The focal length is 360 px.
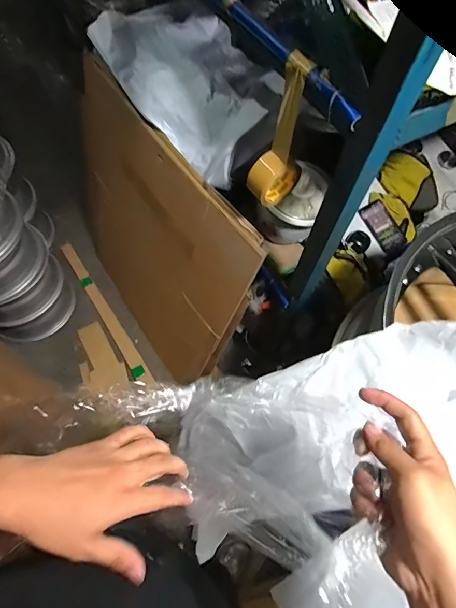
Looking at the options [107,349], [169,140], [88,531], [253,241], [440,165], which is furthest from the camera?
[107,349]

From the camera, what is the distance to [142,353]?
1648mm

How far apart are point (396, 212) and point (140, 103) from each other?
830 mm

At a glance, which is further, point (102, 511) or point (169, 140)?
point (169, 140)

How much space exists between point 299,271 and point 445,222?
0.303m

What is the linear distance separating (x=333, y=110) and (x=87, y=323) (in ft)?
5.054

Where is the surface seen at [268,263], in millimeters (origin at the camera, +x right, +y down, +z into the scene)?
(120, -120, 1068)

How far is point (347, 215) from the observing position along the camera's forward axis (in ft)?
2.084

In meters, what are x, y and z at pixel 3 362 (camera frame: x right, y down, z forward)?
(-0.587, 0.152, 0.944)

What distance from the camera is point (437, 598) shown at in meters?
0.249

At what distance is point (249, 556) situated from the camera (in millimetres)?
1269

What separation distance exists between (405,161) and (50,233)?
5.678 feet

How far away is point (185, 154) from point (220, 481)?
82.6 centimetres

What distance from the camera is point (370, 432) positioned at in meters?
0.330

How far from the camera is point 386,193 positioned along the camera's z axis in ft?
3.936

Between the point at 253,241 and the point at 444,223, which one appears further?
the point at 253,241

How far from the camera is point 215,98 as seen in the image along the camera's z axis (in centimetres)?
96.0

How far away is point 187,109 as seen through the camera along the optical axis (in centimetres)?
96.8

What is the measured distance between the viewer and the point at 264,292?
1.536 meters

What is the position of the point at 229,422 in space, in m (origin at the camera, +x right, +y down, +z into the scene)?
(0.003, 0.179, 0.545)

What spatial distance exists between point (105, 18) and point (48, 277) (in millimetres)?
919

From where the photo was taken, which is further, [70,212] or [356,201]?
[70,212]

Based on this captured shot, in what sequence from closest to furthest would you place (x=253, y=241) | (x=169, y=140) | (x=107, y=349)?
(x=253, y=241), (x=169, y=140), (x=107, y=349)
